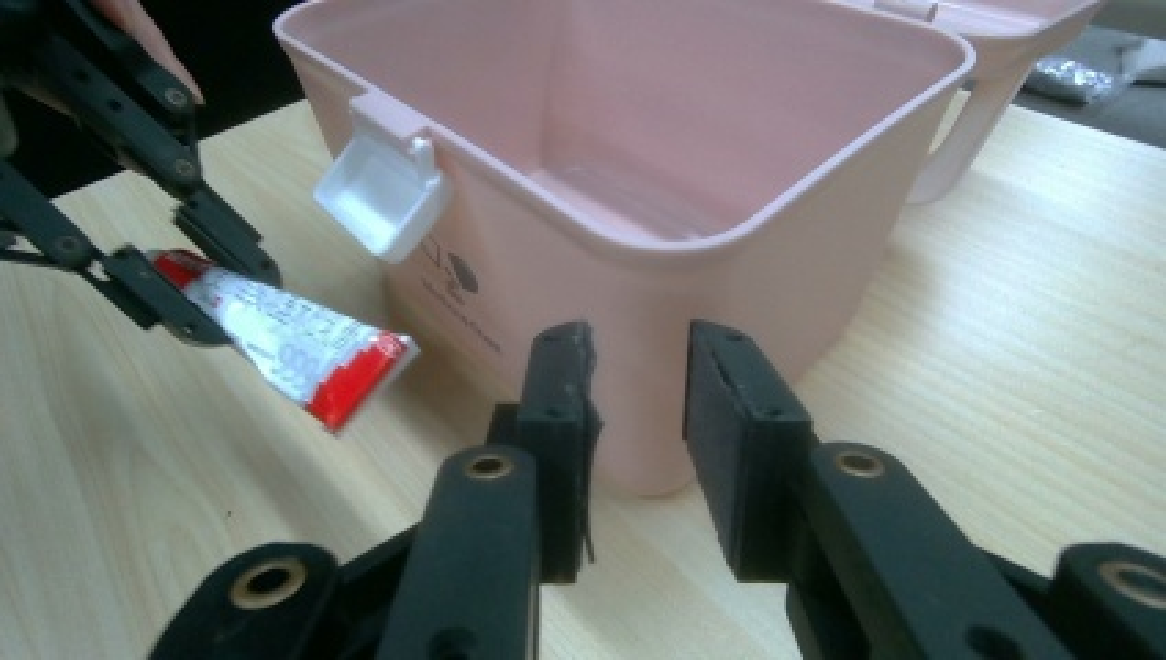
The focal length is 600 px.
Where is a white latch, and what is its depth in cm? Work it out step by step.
Location: (383, 193)
Endpoints: (357, 237), (417, 116)
Apparent span = √((417 - 357)² + (237 - 116)²) = 135 px
Physical span ≈ 4.1 cm
Depth = focal length × physical span / apparent span = 600 × 4.1 / 135 = 18.2 cm
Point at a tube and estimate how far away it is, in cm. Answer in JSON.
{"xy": [295, 342], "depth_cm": 17.8}
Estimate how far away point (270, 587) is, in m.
0.058
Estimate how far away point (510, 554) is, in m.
0.056
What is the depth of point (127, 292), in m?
0.180
